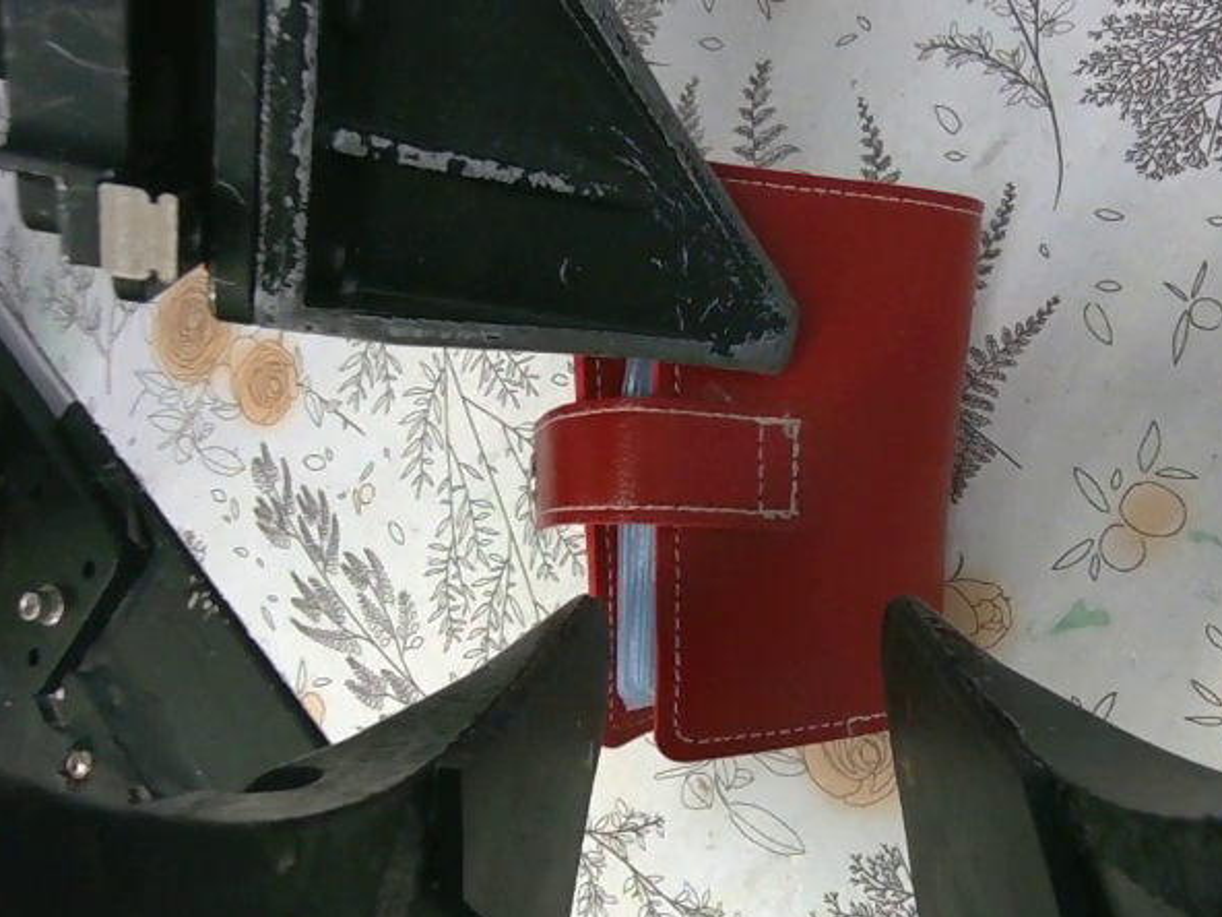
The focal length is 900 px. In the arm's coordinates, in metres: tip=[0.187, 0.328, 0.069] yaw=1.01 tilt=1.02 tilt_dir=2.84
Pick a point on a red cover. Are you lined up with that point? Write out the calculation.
Red cover: at (785, 469)
Going straight down, the gripper lands at: (767, 614)
Error right in the picture ≈ 0.005 m
Error up in the picture ≈ 0.026 m
Picture right, in the arm's axes = (cos(yaw), sin(yaw)) = (cos(1.01), sin(1.01)) = (0.532, 0.847)
Picture up, in the arm's axes = (-sin(yaw), cos(yaw)) = (-0.847, 0.532)
Move = error right × picture right + error up × picture up = 0.005 × (0.532, 0.847) + 0.026 × (-0.847, 0.532) = (-0.019, 0.018) m
Target = tip + move = (0.187, 0.328) + (-0.019, 0.018) = (0.168, 0.346) m
Length of the move = √((-0.019)² + 0.018²) = 0.026 m
Lined up (within 0.02 m)? 0.026 ≥ 0.02, so no
